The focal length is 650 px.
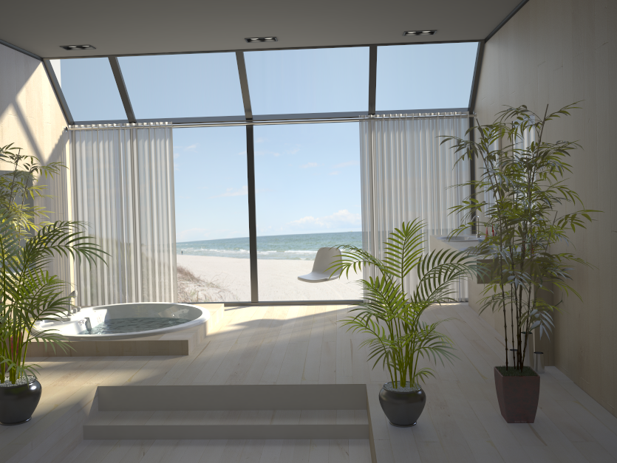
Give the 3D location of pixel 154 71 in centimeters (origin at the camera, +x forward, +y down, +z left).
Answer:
(1671, -413, 400)

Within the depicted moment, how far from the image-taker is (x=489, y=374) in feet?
15.1

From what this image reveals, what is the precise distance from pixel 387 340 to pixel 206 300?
14.3m

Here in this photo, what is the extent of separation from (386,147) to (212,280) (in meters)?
11.1

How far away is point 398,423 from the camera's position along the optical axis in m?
3.61

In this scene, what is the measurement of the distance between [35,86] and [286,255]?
38.0 feet

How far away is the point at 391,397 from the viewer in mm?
3570

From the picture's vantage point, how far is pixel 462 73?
16.7 metres

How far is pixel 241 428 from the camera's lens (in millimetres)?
4196

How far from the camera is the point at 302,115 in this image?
23.9ft

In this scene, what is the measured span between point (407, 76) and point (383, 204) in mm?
10690

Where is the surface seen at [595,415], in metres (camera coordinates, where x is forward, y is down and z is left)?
(3.74, 1.03, -1.61)

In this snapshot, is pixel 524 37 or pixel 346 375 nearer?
pixel 346 375

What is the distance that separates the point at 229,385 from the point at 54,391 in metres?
1.17

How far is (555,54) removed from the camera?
4.46 m

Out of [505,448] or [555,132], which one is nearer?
[505,448]

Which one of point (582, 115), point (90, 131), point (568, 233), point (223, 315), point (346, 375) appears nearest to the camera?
point (582, 115)

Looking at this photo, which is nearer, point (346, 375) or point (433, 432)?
point (433, 432)

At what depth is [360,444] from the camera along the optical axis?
160 inches

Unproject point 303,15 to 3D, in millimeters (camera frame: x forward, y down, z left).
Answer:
(5355, -1795, 43)

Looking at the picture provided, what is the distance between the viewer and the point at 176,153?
55.9ft

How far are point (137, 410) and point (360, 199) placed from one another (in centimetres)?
1343

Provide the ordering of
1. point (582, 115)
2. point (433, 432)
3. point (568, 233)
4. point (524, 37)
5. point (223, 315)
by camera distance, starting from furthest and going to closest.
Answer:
1. point (223, 315)
2. point (524, 37)
3. point (568, 233)
4. point (582, 115)
5. point (433, 432)
